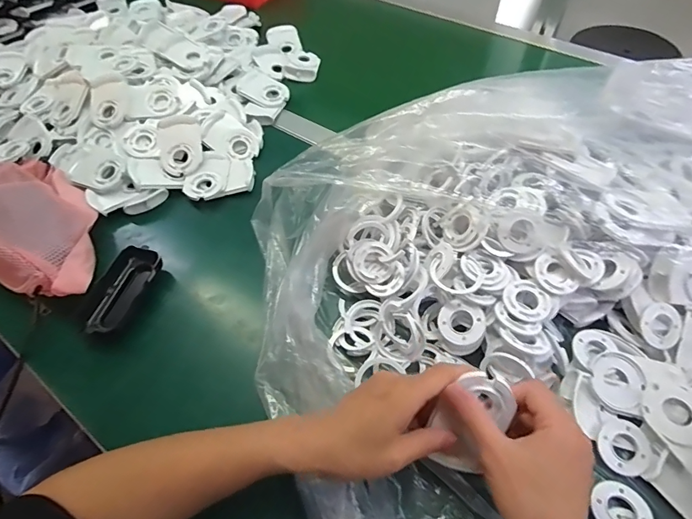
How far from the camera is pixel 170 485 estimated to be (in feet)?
0.955

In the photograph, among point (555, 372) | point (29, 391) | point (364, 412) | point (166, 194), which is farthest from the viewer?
point (29, 391)

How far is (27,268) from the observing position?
1.393 ft

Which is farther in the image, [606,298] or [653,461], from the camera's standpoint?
[606,298]

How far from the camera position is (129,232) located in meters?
0.531

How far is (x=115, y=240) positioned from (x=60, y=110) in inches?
10.65

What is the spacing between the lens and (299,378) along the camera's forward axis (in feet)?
1.251

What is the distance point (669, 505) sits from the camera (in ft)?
1.081

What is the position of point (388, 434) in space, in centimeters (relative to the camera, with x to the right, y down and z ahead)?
(3.0, 12.5, 29.5)

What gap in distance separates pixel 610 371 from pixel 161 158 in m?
0.591

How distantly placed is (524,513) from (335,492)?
0.480 feet

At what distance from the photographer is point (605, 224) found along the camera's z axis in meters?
0.396

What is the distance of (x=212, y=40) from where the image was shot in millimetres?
744

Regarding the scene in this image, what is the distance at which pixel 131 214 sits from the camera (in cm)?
54.5

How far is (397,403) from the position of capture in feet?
0.986

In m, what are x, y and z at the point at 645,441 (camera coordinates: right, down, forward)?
(0.263, 0.160, 0.362)

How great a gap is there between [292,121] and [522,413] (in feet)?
1.819

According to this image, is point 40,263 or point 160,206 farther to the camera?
point 160,206

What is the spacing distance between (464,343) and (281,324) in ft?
0.587

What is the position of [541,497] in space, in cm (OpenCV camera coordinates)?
(12.8, 15.6, 26.9)

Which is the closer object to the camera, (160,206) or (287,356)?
(287,356)

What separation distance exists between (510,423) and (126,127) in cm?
61.7

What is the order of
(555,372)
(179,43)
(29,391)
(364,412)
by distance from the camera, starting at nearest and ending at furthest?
(364,412) < (555,372) < (179,43) < (29,391)
